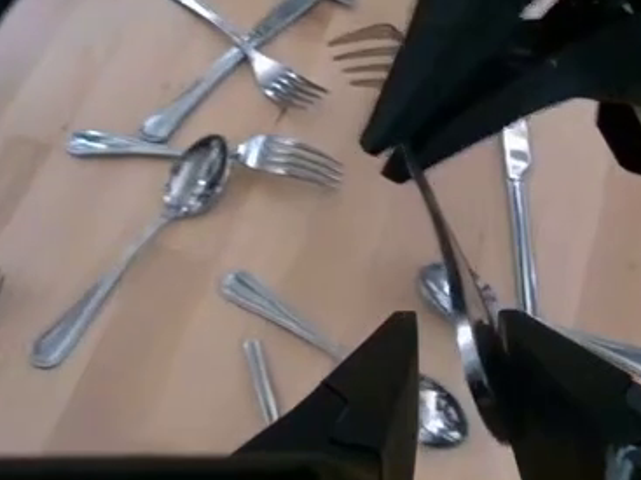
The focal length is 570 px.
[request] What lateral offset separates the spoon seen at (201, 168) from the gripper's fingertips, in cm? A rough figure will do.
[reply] left 14 cm
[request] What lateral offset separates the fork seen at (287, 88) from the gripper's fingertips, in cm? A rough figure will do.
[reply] left 10 cm
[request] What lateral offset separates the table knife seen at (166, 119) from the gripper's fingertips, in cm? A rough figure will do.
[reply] left 18 cm
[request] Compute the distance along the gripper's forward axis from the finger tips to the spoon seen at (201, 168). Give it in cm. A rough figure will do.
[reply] about 27 cm
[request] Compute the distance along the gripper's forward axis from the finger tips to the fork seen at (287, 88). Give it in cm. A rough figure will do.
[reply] about 34 cm
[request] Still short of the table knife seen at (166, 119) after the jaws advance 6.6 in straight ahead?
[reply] yes
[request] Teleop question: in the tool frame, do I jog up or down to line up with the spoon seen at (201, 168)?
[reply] down
